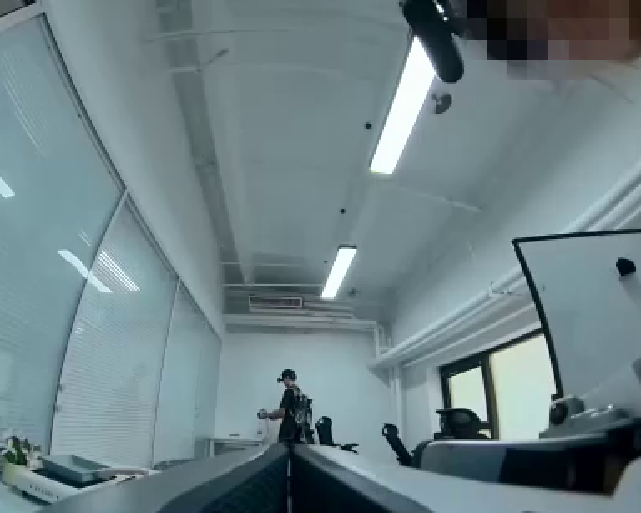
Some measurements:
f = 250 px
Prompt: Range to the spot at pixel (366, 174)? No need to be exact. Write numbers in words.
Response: Nine feet

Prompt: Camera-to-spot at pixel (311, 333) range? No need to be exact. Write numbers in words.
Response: Fifteen feet

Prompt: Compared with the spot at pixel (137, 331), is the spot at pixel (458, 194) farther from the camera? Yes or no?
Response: Yes

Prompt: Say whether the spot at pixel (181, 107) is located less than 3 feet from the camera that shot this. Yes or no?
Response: No

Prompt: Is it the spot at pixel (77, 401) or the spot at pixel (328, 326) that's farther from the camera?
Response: The spot at pixel (328, 326)

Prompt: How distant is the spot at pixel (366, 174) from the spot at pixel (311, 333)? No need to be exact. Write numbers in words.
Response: Ten feet

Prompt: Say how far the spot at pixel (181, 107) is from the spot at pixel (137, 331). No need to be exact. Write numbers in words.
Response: Seven feet

